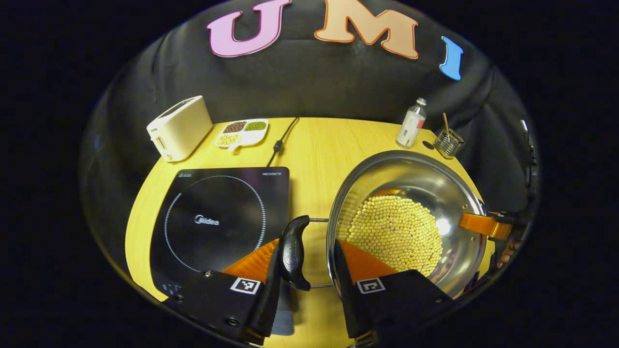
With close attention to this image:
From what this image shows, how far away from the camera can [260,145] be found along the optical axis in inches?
15.56

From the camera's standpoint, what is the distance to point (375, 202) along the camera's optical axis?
211mm

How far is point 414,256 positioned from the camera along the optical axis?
15.0 centimetres

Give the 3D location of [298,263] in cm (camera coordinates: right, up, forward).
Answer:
(-0.9, -7.6, 10.4)

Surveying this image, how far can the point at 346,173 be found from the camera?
1.093ft

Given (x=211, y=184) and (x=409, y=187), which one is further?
(x=211, y=184)

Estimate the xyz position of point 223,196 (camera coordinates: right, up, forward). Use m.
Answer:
(-0.140, -0.037, 0.222)

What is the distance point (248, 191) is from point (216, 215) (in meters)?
0.068

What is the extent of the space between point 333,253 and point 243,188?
18.6cm

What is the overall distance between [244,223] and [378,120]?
581mm

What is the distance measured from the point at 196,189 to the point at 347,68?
53.1cm

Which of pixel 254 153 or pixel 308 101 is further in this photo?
pixel 308 101

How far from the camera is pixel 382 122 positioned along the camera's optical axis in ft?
1.679

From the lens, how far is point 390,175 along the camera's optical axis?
7.91 inches

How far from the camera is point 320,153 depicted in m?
0.375

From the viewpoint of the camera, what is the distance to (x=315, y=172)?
0.331m

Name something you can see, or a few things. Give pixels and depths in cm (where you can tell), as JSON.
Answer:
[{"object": "steel pot", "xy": [411, 169], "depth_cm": 19.4}, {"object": "white toaster", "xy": [179, 128]}, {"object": "black induction cooktop", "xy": [217, 217], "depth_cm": 19.5}, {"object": "table", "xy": [319, 145], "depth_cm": 39.8}]

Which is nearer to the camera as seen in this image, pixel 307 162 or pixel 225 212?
pixel 225 212
